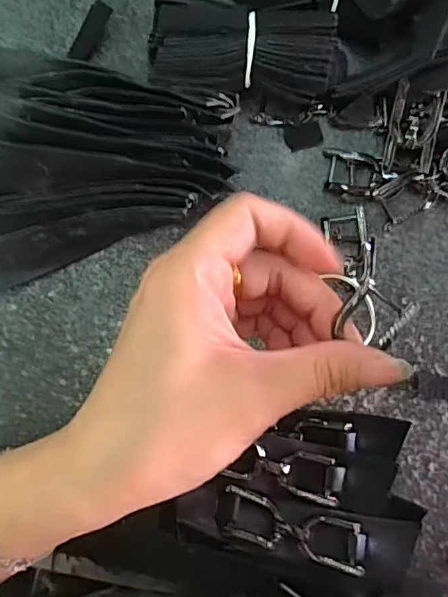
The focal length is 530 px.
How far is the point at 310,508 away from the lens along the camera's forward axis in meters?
0.263

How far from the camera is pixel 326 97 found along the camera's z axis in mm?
269

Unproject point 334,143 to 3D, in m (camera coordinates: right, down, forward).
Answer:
(0.059, -0.083, 0.283)

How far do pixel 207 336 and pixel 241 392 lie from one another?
22 millimetres

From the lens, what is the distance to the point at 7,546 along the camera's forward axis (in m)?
0.199

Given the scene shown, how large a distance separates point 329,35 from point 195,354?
0.566ft

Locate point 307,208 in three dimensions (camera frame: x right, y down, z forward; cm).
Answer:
(4.5, -4.8, 28.3)

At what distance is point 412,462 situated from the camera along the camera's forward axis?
11.01 inches

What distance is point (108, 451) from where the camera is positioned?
17.7 centimetres

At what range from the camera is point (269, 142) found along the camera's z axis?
0.284 m

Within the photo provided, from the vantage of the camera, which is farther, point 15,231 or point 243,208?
point 15,231

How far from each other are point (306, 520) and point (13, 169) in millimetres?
223

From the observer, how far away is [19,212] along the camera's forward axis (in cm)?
26.4

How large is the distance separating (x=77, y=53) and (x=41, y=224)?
9.7cm

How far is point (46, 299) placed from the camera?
0.282 meters

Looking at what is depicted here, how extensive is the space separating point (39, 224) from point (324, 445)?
18.4 cm

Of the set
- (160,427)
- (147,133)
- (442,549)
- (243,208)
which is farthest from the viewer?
(442,549)

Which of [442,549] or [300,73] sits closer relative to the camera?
[300,73]

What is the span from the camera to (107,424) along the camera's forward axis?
0.591 feet

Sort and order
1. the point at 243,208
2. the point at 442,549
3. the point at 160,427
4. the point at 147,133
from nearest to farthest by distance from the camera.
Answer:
the point at 160,427 < the point at 243,208 < the point at 147,133 < the point at 442,549

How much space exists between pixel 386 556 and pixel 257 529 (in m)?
0.063

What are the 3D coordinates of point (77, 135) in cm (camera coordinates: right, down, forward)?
(-7.1, -7.9, 25.2)

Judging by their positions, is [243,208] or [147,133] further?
[147,133]
